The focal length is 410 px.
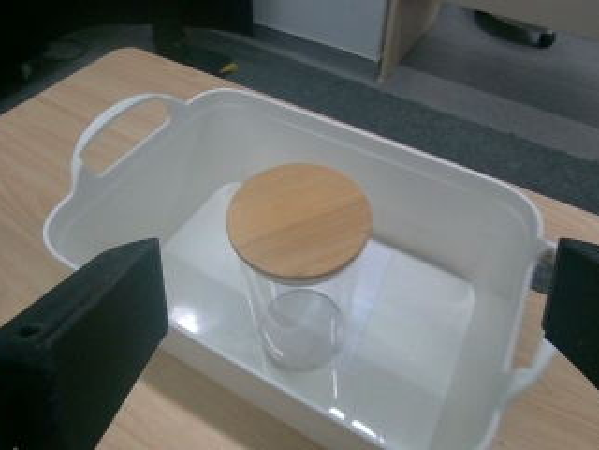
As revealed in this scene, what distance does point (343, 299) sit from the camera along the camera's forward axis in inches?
8.06

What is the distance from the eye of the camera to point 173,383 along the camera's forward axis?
0.886 feet

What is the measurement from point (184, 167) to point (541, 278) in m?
0.299

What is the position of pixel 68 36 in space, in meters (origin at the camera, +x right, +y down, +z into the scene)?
(-0.980, -0.800, 1.762)

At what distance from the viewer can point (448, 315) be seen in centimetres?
29.4

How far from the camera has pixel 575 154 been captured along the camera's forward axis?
50.33 inches

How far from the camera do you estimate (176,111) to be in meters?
0.293

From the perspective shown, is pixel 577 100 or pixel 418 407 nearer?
pixel 418 407

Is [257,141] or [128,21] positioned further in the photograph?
[128,21]

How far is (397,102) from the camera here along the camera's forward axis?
1.450 meters

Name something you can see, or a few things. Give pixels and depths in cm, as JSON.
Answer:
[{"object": "white tub", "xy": [446, 173], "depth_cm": 26.5}]

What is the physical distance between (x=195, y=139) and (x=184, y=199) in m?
0.051

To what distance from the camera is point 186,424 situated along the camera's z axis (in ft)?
0.834

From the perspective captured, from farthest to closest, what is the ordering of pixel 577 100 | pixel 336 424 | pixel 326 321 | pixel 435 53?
pixel 435 53 > pixel 577 100 > pixel 326 321 > pixel 336 424

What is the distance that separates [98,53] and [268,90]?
758 mm

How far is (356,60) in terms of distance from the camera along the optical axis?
5.057 ft

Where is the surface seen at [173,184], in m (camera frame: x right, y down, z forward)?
(-0.097, -0.031, 0.319)

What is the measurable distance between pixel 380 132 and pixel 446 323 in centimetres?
113.9
